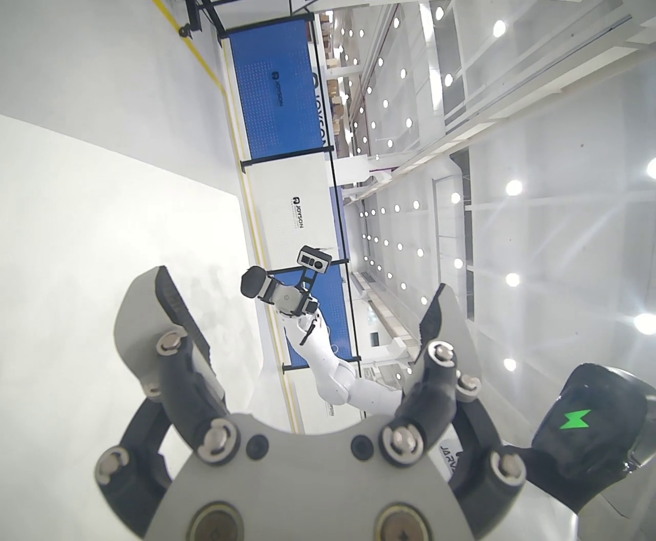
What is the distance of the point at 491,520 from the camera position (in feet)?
0.168

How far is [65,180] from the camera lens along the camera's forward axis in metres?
0.223

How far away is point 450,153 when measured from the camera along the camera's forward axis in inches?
172.49

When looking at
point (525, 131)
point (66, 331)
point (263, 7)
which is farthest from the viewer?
point (525, 131)

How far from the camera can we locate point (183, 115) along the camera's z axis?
5.769ft

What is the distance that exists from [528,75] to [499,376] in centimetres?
444.1

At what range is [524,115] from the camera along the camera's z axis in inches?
122.33

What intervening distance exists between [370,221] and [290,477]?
23.938ft

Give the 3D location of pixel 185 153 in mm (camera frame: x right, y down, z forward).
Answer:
(-931, -880, 1741)

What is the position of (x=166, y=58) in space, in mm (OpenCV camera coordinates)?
(-1017, -1496, 1578)

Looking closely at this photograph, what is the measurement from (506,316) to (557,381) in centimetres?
109.5

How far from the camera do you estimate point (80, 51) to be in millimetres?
883

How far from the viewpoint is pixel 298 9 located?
242.1 centimetres

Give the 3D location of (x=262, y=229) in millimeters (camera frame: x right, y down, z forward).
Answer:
(-680, -605, 3284)

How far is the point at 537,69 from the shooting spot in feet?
8.672

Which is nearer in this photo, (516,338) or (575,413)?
(575,413)

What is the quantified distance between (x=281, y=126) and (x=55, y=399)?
3.462m

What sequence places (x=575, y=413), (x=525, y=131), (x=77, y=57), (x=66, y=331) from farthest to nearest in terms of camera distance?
(x=525, y=131)
(x=77, y=57)
(x=575, y=413)
(x=66, y=331)

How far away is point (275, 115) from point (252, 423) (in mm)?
3603

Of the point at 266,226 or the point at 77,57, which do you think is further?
the point at 266,226

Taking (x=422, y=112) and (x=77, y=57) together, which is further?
(x=422, y=112)

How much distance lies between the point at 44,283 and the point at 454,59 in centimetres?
576.7

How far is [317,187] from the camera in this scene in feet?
10.312
